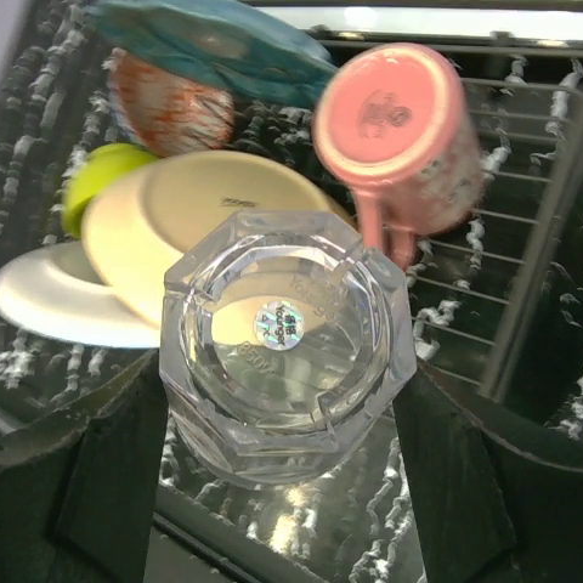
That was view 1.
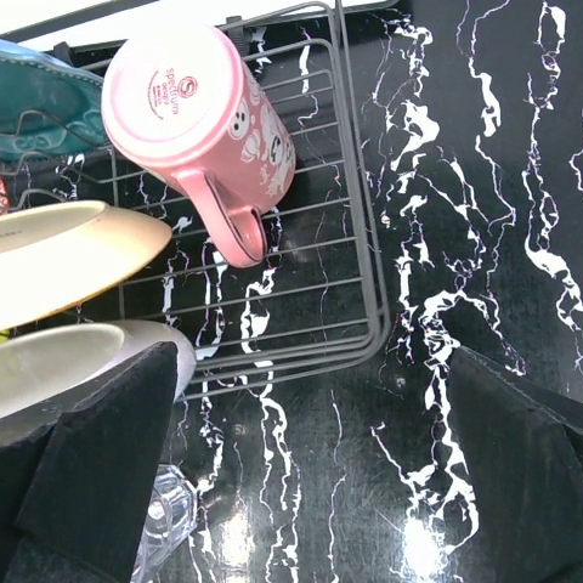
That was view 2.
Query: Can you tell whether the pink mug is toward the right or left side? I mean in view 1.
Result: right
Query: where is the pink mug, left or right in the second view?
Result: left
